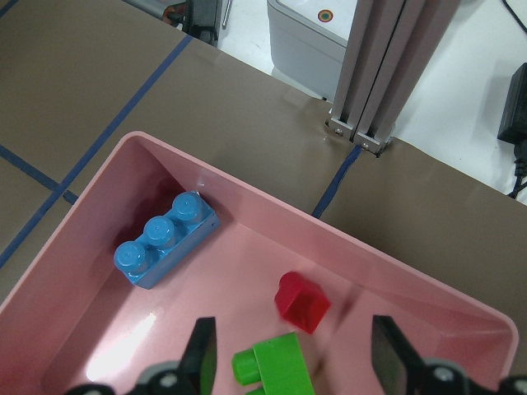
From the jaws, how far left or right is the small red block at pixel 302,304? The off-center distance of the small red block at pixel 302,304 from the gripper centerline is 19 millimetres right.
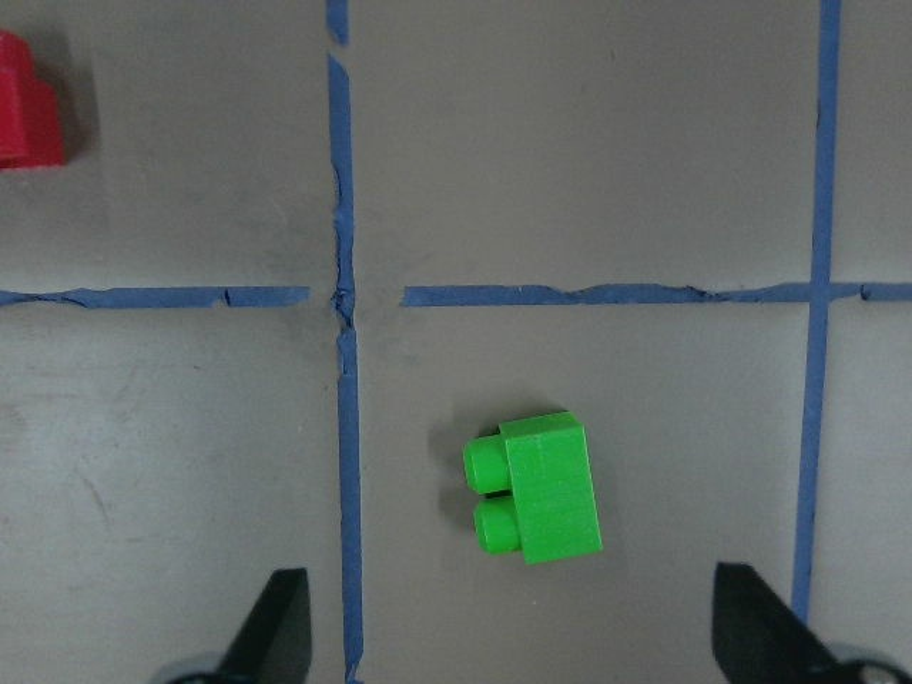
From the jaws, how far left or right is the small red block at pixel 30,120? The off-center distance of the small red block at pixel 30,120 from the gripper centerline is 197 millimetres left.
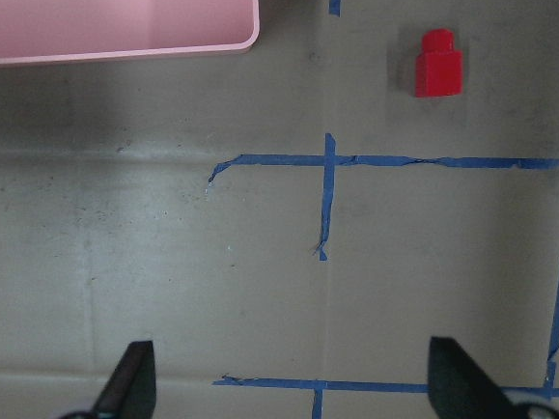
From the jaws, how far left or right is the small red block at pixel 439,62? The off-center distance of the small red block at pixel 439,62 from the gripper centerline is 142 millimetres right.
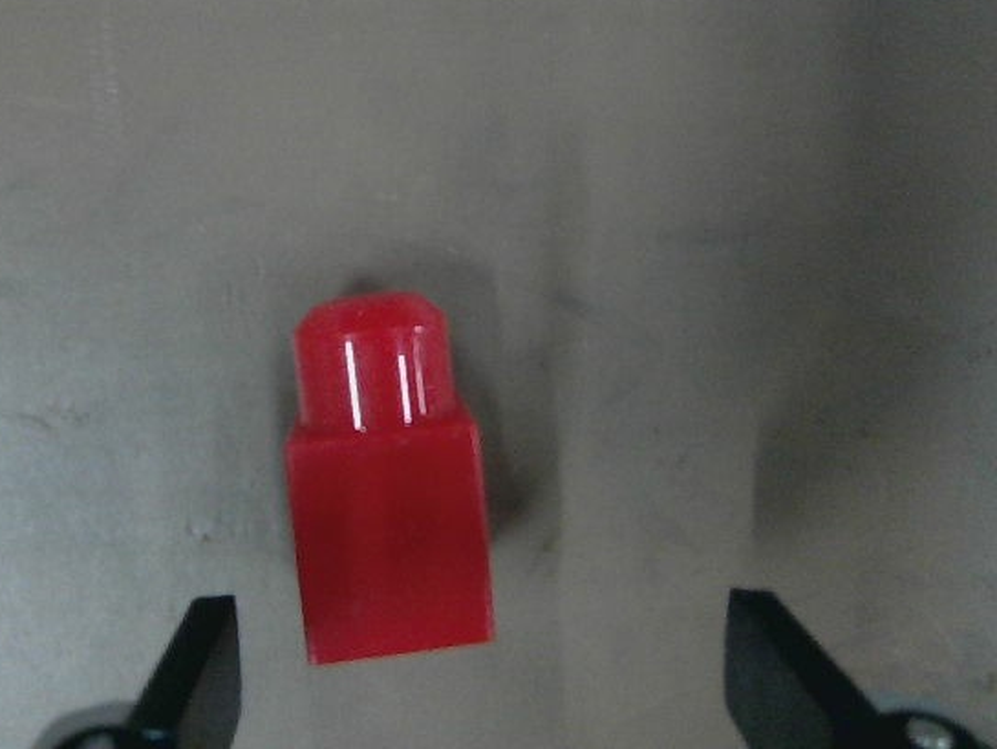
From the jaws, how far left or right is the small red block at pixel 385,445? The off-center distance of the small red block at pixel 385,445 from the gripper centerline is 17 millimetres left.
